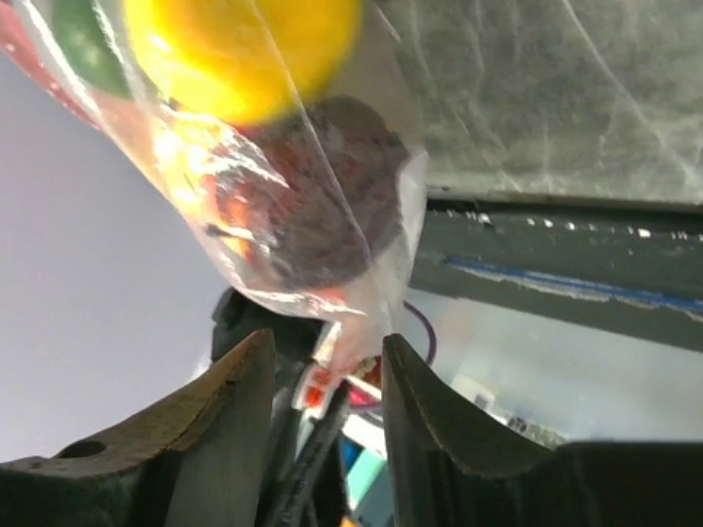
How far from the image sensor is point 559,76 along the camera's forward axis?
21.8 centimetres

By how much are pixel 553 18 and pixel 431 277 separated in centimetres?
30.0

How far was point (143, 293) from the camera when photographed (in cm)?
72.8

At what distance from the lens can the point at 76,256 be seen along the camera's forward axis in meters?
0.671

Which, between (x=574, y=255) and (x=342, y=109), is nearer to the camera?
(x=342, y=109)

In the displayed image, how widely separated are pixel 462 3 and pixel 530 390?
51.6 centimetres

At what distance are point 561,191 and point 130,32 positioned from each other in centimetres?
20.4

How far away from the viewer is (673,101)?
0.651 ft

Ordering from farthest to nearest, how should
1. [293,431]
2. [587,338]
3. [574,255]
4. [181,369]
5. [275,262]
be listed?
[181,369] > [587,338] > [574,255] > [275,262] > [293,431]

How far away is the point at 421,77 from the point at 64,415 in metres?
0.631

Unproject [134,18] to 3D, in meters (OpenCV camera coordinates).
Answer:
(-0.068, -0.077, 0.178)

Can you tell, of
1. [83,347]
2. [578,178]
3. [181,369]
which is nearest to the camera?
[578,178]

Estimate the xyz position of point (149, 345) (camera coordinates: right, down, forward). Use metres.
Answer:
(-0.264, 0.108, 0.741)

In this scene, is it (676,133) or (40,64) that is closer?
(676,133)

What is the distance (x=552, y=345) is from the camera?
47.1 centimetres

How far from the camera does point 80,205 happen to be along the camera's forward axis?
0.667 meters

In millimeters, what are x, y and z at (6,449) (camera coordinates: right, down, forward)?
(-401, 216, 651)

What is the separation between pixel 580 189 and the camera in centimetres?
27.3

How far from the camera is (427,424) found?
0.085 meters

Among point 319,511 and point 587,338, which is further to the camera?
point 587,338

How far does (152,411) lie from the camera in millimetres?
92

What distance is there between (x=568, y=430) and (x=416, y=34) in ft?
2.029
